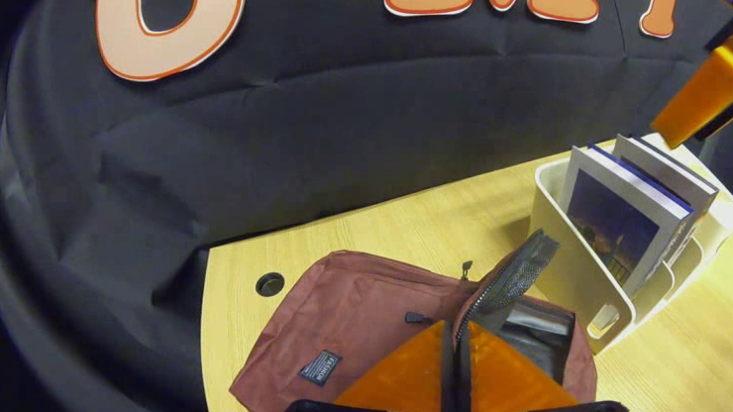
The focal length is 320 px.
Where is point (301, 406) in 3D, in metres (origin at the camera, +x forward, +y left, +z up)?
(0.073, 0.023, -0.064)

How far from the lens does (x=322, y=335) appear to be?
1.140 ft

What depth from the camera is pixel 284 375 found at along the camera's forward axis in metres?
0.303

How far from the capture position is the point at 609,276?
0.855 feet

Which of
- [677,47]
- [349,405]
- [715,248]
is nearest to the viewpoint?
[349,405]

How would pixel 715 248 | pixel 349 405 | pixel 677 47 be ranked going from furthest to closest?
pixel 677 47 > pixel 715 248 > pixel 349 405

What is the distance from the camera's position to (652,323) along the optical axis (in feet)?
0.966

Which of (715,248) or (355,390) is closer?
(355,390)

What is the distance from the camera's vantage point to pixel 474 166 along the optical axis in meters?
0.621

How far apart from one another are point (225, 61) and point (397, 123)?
295 millimetres

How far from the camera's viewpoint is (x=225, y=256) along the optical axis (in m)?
0.630

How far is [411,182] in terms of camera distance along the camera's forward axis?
62.1 centimetres

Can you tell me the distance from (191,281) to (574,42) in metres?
0.922

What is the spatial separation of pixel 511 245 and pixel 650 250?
0.968ft

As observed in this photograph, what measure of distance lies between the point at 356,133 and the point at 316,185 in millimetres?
137

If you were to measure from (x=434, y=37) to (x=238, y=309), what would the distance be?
1.957 ft

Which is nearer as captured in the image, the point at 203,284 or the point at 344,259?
the point at 344,259

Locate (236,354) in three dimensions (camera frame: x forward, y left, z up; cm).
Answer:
(44.8, 23.5, -27.3)

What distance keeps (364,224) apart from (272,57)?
15.28 inches

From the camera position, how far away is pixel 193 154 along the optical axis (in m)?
0.456

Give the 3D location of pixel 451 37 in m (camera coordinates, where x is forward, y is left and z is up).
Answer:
(0.388, -0.108, 0.279)

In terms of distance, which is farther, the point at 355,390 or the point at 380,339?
the point at 380,339

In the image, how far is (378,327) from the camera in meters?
0.345
